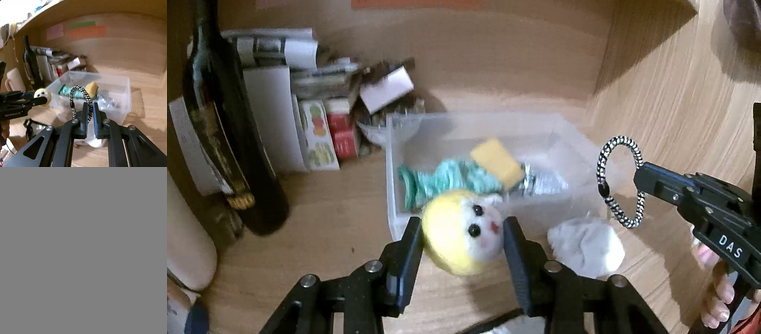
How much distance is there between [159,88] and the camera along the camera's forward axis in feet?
0.911

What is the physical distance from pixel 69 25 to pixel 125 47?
0.314m

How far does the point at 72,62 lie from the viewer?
388 mm

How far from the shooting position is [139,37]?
25.6cm

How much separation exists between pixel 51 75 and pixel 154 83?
0.565 metres

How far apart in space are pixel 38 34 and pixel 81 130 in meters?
0.643

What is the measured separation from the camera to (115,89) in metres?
0.304

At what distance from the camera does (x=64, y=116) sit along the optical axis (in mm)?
240

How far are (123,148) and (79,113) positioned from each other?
0.066 m

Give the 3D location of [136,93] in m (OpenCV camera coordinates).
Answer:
(0.219, 0.041, 0.283)

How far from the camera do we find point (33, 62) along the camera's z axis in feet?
1.055

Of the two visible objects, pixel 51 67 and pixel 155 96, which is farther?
pixel 51 67

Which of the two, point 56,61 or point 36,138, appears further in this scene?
point 56,61

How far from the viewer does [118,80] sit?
27.9 cm

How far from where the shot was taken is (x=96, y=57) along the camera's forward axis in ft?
1.313

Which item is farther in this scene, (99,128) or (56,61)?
(56,61)

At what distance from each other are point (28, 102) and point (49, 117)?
0.438ft

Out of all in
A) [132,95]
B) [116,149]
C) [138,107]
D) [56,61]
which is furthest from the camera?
[56,61]

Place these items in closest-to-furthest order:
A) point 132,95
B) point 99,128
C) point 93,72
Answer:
point 99,128 → point 132,95 → point 93,72

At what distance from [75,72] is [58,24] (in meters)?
0.327

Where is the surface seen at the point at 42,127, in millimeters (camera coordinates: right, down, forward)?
(-122, 126, 193)

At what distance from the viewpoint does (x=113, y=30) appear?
296 millimetres

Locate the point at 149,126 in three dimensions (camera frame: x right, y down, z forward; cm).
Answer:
(18.3, 12.3, 15.0)
